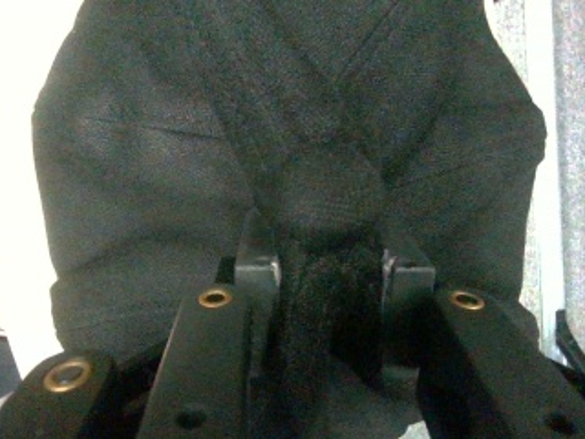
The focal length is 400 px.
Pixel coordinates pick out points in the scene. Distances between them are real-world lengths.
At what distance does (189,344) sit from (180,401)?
1.1 cm

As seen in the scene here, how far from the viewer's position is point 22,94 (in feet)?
1.201

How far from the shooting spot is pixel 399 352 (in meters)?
0.083

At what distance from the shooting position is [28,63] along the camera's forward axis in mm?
363

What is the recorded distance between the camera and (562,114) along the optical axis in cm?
114.8

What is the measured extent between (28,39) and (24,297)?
0.251 m

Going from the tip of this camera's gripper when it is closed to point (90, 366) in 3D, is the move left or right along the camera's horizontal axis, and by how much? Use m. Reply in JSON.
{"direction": "left", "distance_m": 0.035}

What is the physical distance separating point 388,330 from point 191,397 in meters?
0.044

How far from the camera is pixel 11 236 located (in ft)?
1.252

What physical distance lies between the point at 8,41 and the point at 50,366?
16.52 inches

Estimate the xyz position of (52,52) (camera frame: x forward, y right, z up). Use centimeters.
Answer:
(36.6, -22.9, 15.9)

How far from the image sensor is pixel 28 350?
1.307 feet

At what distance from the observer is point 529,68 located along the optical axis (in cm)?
110.4

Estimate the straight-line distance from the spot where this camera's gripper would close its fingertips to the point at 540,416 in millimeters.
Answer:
70

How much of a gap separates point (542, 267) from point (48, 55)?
1320 millimetres

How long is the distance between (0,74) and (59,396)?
421 mm

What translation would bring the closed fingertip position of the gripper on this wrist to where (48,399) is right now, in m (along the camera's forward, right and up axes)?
(-0.060, -0.038, -0.018)

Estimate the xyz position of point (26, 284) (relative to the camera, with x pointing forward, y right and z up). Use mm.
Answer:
(390, -269, -66)

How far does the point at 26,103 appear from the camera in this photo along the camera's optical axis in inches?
14.49

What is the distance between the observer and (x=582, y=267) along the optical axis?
123.6cm

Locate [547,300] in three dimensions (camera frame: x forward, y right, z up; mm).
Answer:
(1223, 769, -246)
